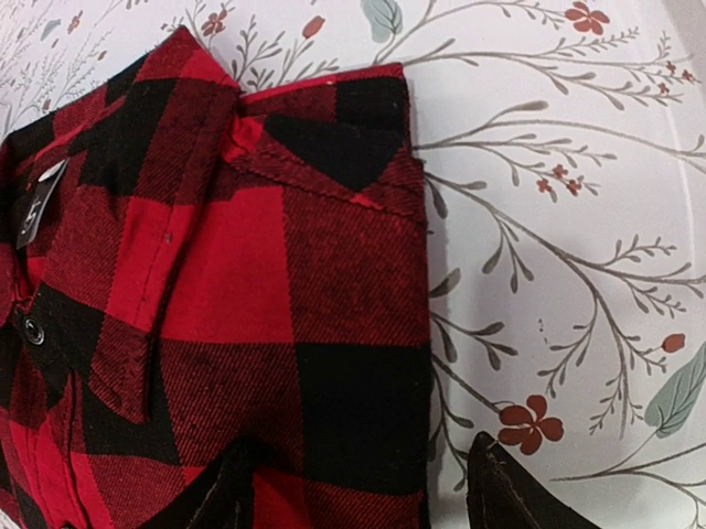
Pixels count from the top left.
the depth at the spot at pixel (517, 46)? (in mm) about 94 mm
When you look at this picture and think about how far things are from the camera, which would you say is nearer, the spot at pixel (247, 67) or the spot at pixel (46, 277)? the spot at pixel (46, 277)
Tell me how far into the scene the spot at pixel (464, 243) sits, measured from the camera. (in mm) about 98 mm
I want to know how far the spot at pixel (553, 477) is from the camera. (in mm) about 87 mm
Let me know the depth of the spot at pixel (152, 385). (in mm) about 86 mm
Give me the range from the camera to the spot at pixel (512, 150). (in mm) about 94 mm
